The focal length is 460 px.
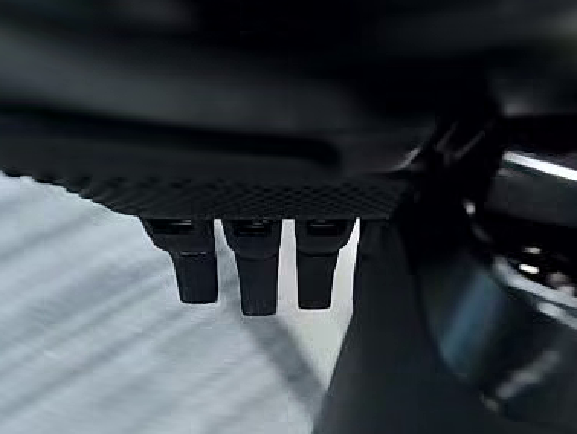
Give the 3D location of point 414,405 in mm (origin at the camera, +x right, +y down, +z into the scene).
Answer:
(18, 27, 62)

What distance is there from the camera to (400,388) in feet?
0.211

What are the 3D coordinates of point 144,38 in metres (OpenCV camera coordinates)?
(-0.016, -0.019, 0.054)

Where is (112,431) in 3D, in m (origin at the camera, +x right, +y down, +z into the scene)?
(-0.259, 0.316, 0.663)

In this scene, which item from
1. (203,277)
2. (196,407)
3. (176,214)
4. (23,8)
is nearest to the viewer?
(23,8)

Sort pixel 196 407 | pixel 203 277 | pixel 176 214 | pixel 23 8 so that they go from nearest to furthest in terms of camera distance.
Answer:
pixel 23 8
pixel 176 214
pixel 203 277
pixel 196 407

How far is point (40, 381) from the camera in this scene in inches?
27.57

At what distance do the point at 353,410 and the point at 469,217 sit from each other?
0.037 meters

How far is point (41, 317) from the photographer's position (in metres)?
0.734

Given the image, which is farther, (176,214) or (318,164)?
(176,214)

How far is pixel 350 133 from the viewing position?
6.2cm

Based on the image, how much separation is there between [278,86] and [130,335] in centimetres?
74.4

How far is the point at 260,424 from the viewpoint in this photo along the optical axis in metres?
0.674

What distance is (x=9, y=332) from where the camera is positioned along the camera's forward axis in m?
0.733

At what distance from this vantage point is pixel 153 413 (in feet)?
2.213

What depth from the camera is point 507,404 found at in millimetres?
55

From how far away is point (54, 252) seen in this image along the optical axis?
0.781 meters

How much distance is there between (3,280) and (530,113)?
2.836 ft

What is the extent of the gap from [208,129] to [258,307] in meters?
0.119

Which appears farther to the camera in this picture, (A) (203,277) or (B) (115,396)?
(B) (115,396)

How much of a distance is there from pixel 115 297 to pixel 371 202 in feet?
2.450

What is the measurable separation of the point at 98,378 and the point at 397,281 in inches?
28.98

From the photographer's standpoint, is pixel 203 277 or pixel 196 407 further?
pixel 196 407
